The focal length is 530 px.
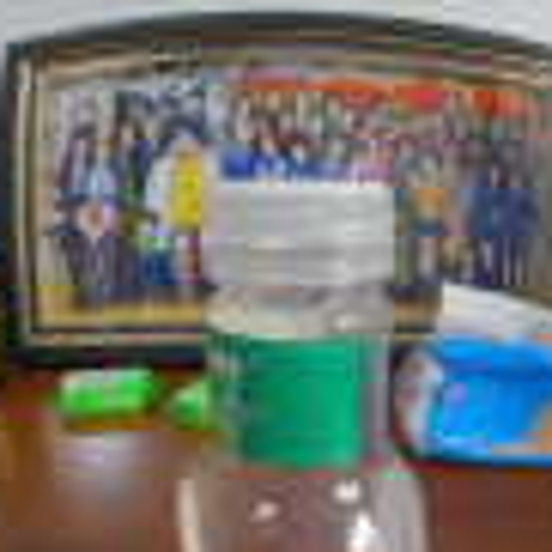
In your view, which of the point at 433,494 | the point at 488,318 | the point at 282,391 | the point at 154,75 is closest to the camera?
the point at 282,391

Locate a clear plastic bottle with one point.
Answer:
[294,494]

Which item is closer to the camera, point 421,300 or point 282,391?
point 282,391

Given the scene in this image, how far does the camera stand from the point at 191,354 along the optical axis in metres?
0.50

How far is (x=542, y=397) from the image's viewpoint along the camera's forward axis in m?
0.34

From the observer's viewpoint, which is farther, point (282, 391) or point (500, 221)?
point (500, 221)

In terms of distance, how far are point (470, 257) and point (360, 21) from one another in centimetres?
25.3

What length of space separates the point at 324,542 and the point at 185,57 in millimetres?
487

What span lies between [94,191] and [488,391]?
0.39 m

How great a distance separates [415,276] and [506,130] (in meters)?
0.18

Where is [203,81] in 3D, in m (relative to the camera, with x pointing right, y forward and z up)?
(-0.071, 0.489, 0.191)

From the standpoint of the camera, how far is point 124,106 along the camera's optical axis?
0.49 meters

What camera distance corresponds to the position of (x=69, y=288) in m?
0.50

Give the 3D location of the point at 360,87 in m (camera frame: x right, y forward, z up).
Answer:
(0.079, 0.491, 0.186)

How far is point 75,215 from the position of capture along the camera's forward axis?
0.49m

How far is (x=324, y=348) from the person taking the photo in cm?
9.2

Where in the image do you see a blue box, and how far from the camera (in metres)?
[500, 391], 0.345 metres

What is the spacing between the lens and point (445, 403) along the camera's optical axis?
34.5 cm

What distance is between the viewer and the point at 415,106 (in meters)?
0.49
